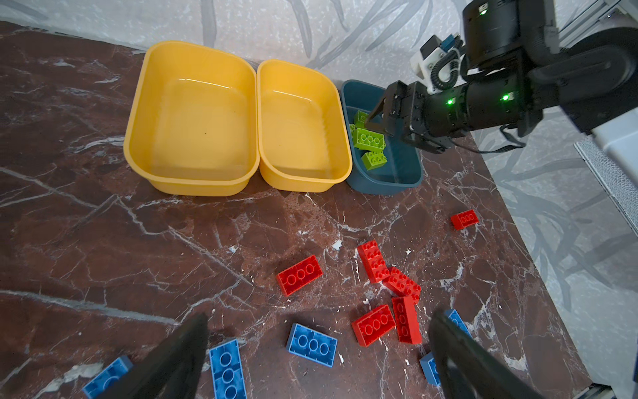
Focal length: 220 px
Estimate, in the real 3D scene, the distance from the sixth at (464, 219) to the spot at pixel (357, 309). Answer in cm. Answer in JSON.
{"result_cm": 33.7}
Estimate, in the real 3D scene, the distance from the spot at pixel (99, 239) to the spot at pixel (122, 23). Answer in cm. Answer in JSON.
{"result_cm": 36.7}
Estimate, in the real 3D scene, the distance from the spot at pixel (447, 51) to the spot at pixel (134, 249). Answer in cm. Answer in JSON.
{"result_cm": 50.0}
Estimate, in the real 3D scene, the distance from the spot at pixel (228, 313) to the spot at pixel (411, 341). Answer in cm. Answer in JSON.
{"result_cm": 27.6}
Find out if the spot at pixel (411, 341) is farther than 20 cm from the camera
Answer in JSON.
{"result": true}
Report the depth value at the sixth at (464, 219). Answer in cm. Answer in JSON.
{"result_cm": 51.7}
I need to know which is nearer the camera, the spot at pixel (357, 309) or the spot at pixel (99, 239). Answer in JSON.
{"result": "spot at pixel (99, 239)"}
